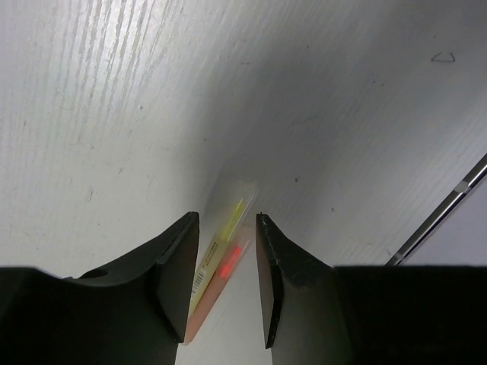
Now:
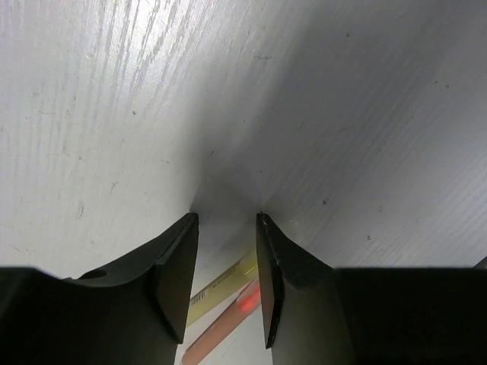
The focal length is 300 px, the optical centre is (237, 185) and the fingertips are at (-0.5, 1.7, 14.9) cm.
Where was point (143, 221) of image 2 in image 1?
[146, 201]
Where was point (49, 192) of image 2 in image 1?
[62, 179]
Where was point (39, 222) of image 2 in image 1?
[51, 207]
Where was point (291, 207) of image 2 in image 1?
[269, 184]
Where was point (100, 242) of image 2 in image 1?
[105, 223]
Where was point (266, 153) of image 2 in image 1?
[249, 139]
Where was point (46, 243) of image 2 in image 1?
[56, 227]
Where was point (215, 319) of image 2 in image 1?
[205, 293]
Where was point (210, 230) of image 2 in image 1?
[203, 206]
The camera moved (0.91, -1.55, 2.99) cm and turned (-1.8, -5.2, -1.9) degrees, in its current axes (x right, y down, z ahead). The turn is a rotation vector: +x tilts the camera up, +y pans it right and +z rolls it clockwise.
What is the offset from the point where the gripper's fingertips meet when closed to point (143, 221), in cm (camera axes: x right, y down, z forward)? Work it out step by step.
Match in image 1: (146, 201)
Lens distortion: small
Without the rotation = (146, 201) rotated by (1.8, 5.2, 1.9) degrees = (175, 189)
Disparity in x = 175 - 143 = 32 px
Pixels from centre = 175 - 237 = -62 px
Depth = (focal length * move right - pixels from centre * move ahead) / disparity = (300 * 0.91 - (-62) * 2.99) / 32 = (273 - (-185.38)) / 32 = 458.38 / 32 = 14.3 cm
Right of the camera = (x - centre x) * depth / focal length = (143 - 237) * 14.3 / 300 = -4.5 cm
Down from the camera = (y - centre y) * depth / focal length = (221 - 185) * 14.3 / 300 = 1.7 cm
Offset = (right, down, depth) - fingertips = (-4.5, 1.7, 14.3) - (-0.5, 1.7, 14.9) = (-4.0, 0.0, -0.6) cm
Would the fingertips close on that exact spot? maybe
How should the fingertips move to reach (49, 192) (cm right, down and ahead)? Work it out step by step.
Match in image 1: (62, 179)
Lens distortion: small
Without the rotation = (62, 179) rotated by (1.8, 5.2, 1.9) degrees = (97, 165)
Disparity in x = 97 - 49 = 48 px
Pixels from centre = 97 - 237 = -140 px
Depth = (focal length * move right - pixels from centre * move ahead) / disparity = (300 * 0.91 - (-140) * 2.99) / 48 = (273 - (-418.6)) / 48 = 691.6 / 48 = 14.4 cm
Right of the camera = (x - centre x) * depth / focal length = (49 - 237) * 14.4 / 300 = -9.0 cm
Down from the camera = (y - centre y) * depth / focal length = (192 - 185) * 14.4 / 300 = 0.3 cm
Offset = (right, down, depth) - fingertips = (-9.0, 0.3, 14.4) - (-0.5, 1.7, 14.9) = (-8.5, -1.4, -0.5) cm
Would the fingertips close on that exact spot? no
